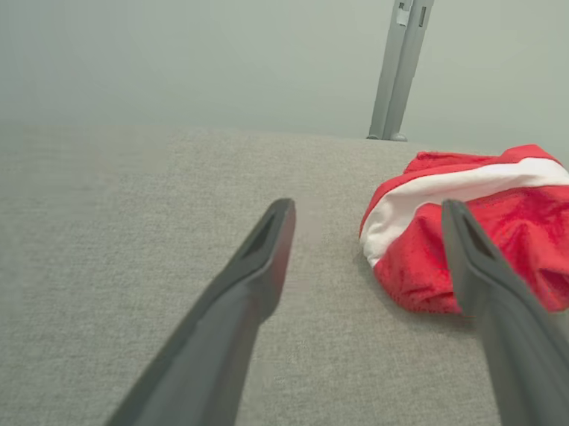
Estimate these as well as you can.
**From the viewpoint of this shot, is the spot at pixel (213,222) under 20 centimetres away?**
No

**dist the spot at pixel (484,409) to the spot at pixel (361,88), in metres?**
0.610 metres

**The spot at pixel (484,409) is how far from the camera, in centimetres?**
18.0 centimetres

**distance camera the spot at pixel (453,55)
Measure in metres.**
0.634 metres

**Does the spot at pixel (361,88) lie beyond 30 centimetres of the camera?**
Yes

